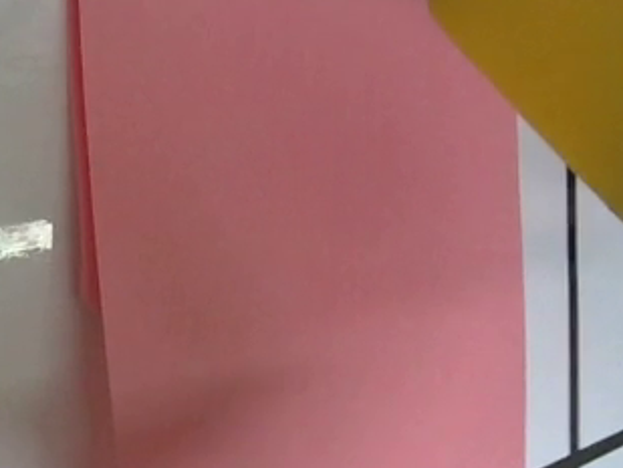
Question: Looking at this photo, what's the depth of the spot at pixel [476, 19]?
1) 4.9 cm
2) 8.8 cm
3) 2.7 cm
Answer: 2

Question: If I'm looking through this camera, how far away is the spot at pixel [359, 144]?
1) 41.5 cm
2) 13.6 cm
3) 7.8 cm
4) 23.8 cm
Answer: 2

Question: Is the spot at pixel [11, 386] nearer the camera than the spot at pixel [357, 5], or is it the reverse?
1) the spot at pixel [11, 386]
2) the spot at pixel [357, 5]
Answer: 1

Question: The spot at pixel [579, 420] closer than the spot at pixel [224, 176]?
1) Yes
2) No
Answer: 2

